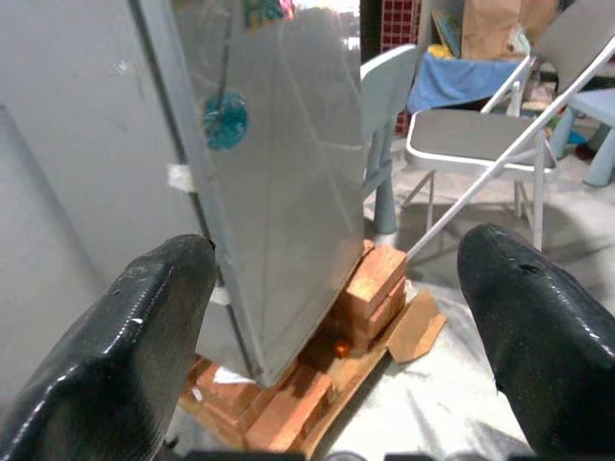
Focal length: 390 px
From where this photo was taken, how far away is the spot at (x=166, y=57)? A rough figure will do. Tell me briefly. The depth is 37 centimetres.
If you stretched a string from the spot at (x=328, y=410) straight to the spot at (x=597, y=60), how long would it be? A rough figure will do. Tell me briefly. Around 88 centimetres, point to point.
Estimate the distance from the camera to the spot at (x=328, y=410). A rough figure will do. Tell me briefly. Looks like 83 centimetres.
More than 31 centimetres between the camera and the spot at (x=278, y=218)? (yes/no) Yes.
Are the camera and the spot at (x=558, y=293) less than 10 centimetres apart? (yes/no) Yes.
